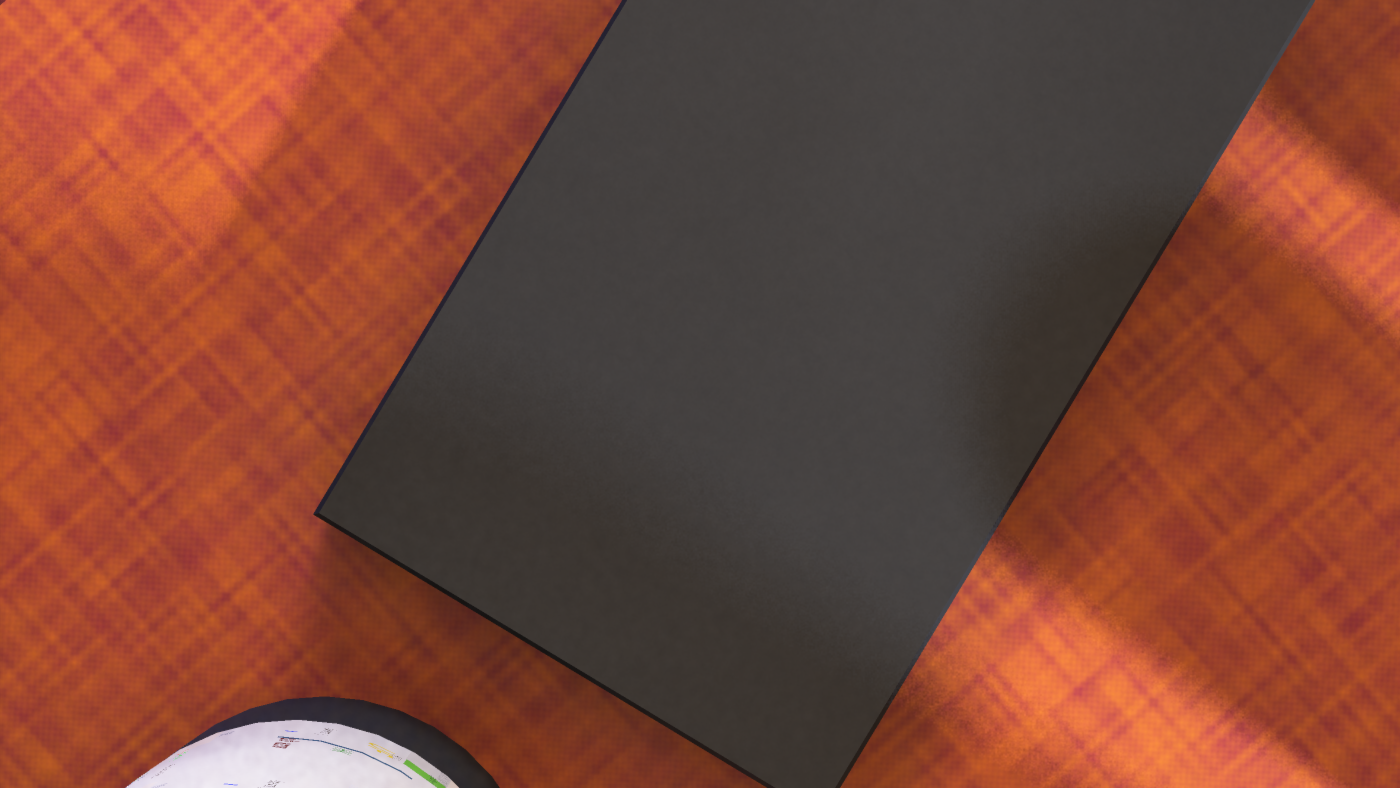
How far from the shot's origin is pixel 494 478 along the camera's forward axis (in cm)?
57.1

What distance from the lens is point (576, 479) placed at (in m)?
0.571

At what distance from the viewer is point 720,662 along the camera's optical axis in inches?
22.48

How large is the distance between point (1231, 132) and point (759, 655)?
116mm

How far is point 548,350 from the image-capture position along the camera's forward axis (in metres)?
0.571

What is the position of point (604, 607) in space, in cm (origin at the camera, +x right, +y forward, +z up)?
(-1.6, 57.1, -3.5)

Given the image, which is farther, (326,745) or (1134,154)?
(1134,154)

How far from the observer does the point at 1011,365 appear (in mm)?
570

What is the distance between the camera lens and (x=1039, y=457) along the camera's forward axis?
0.571m

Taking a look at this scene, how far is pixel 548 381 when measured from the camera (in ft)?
1.872

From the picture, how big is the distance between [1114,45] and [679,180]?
0.075 metres

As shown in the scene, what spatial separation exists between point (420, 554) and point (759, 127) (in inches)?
3.55

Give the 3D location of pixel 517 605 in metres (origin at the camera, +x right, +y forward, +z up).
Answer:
(-0.030, 0.571, -0.035)

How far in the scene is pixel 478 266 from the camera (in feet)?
1.872

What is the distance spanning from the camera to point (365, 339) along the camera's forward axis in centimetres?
59.7

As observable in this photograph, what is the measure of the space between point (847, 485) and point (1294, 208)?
9.5 centimetres

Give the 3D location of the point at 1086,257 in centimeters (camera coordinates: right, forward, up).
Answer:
(6.4, 57.0, 2.3)

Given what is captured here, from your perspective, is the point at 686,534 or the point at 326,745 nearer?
the point at 326,745

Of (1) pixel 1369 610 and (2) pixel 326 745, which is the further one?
(1) pixel 1369 610

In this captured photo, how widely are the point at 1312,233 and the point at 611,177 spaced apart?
124 millimetres

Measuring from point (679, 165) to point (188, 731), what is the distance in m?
0.132
